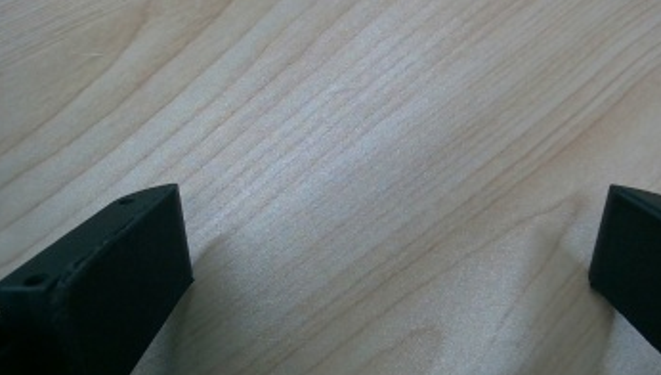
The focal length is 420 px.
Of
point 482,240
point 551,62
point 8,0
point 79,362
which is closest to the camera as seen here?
point 79,362

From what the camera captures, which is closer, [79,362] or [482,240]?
[79,362]

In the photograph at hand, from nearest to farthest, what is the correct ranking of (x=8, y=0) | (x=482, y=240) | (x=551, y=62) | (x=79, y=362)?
(x=79, y=362) → (x=482, y=240) → (x=551, y=62) → (x=8, y=0)

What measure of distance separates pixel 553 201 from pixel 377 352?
0.056 metres

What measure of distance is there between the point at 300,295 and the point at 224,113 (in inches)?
2.14

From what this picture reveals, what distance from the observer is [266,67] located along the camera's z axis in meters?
0.122

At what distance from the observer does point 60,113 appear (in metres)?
0.119

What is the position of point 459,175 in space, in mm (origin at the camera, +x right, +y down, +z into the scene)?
(33, -3, 104)

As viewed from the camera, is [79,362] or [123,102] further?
[123,102]

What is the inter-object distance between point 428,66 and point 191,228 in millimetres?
78

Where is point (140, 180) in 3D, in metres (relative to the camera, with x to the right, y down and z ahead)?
(-0.048, -0.002, 0.108)

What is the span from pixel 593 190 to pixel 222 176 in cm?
9.3

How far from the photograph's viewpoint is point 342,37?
125 mm

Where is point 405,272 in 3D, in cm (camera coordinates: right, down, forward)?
(1.7, 2.0, 9.4)

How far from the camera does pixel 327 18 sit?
12.9 centimetres

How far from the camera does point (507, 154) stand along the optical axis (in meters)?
0.105

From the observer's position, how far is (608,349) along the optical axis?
84mm

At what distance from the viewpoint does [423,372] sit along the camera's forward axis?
0.278ft

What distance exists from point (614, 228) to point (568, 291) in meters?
0.021

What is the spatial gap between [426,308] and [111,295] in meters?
0.061

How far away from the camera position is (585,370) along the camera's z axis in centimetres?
8.3

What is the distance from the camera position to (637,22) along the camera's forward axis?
12.3 cm

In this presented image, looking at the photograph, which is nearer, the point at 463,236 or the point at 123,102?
the point at 463,236
